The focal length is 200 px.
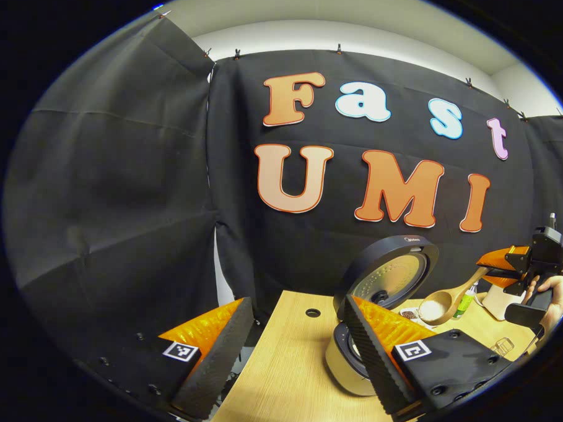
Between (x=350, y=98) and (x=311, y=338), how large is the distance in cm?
105.1

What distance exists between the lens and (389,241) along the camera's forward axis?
0.313 meters

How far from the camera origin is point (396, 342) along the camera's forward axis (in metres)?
0.069

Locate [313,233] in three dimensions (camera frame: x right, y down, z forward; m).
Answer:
(0.135, 0.110, 0.836)

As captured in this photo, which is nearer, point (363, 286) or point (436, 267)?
point (363, 286)

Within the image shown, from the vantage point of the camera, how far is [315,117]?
739 mm

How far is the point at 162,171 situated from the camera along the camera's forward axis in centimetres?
60.5

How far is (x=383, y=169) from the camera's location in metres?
0.693

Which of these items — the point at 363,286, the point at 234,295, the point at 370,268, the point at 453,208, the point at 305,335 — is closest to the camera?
the point at 370,268

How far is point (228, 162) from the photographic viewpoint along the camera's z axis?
0.896m

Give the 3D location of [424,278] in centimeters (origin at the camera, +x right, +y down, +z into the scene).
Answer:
(33.7, 18.2, 35.2)

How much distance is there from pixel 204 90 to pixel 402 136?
0.971 meters

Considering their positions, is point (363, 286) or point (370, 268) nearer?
point (370, 268)

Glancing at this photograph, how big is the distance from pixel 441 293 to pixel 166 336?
423 millimetres

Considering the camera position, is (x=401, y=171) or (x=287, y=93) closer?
(x=401, y=171)

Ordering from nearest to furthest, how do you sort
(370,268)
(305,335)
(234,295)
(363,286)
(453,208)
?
(370,268), (363,286), (305,335), (453,208), (234,295)

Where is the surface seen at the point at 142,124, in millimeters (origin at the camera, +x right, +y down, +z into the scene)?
(-462, -323, 470)

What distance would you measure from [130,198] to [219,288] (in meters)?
0.782

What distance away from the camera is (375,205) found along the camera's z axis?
728 mm

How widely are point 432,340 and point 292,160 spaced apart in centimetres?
81.1

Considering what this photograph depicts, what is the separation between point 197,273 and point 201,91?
3.257 ft

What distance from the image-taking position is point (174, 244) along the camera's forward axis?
2.161 ft

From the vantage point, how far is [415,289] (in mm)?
372
